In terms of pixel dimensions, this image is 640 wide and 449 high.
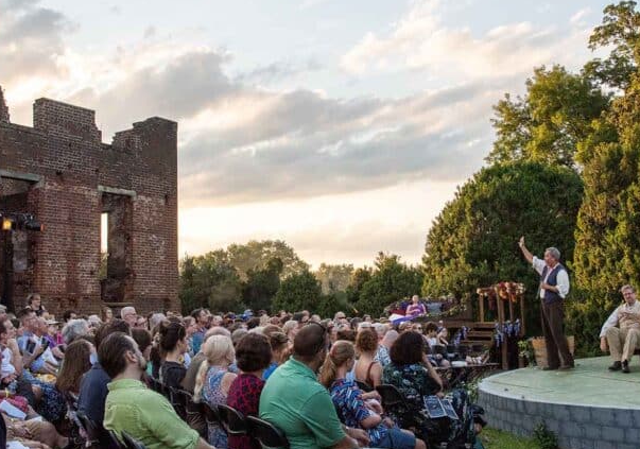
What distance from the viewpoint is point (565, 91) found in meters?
30.9

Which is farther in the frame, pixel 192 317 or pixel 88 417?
pixel 192 317

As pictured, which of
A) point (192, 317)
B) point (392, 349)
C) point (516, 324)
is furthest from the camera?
point (516, 324)

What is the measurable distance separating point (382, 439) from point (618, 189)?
13944 mm

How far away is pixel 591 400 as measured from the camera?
8.54 metres

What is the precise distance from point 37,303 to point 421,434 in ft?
36.0

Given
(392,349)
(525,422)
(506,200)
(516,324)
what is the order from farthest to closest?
(506,200)
(516,324)
(525,422)
(392,349)

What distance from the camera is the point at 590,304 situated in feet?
60.0

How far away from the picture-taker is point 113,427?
4588mm

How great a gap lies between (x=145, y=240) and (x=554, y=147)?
17.9 metres

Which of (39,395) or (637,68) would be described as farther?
(637,68)

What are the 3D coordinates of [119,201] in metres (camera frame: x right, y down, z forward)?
(-5.53, -0.65, 21.73)

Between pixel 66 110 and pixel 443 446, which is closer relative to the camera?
pixel 443 446

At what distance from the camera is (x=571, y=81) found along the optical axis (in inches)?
1213

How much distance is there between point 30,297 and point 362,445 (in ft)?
43.8

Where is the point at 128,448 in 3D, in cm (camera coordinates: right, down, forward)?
(-105, 123, 438)

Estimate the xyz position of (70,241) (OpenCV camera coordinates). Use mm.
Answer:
(-6201, 419, 19589)

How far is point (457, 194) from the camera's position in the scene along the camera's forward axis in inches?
1046

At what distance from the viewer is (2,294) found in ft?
63.0

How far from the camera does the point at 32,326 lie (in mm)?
10708

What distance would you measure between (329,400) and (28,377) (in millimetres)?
4805

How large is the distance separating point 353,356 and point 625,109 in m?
20.5

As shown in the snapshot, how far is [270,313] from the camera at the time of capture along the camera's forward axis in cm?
2993
